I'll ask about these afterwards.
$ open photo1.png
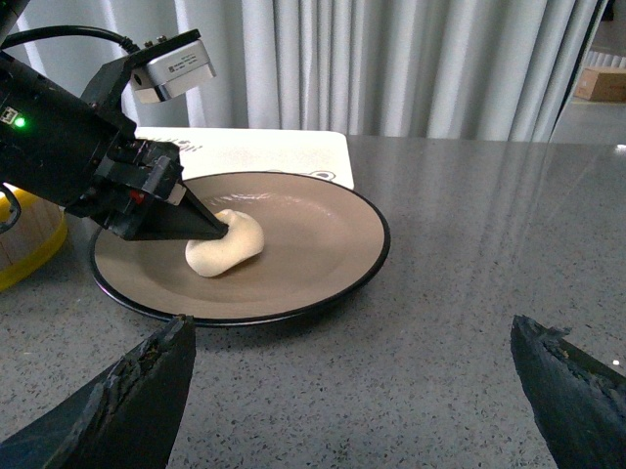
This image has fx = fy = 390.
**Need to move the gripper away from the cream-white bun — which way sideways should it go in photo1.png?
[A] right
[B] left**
A

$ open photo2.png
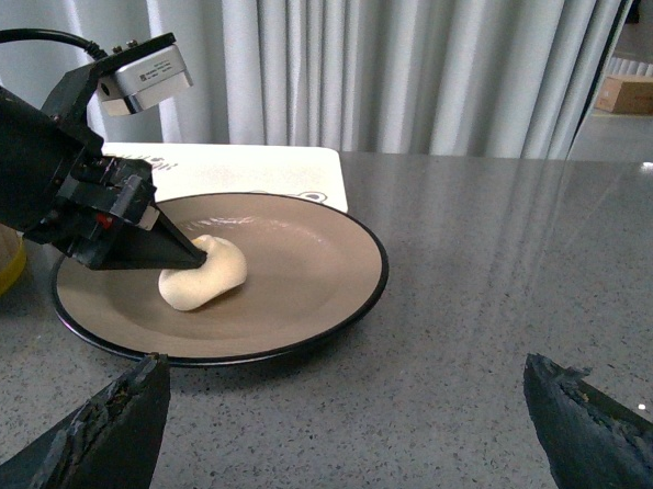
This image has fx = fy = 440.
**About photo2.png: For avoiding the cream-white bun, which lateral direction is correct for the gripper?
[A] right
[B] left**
A

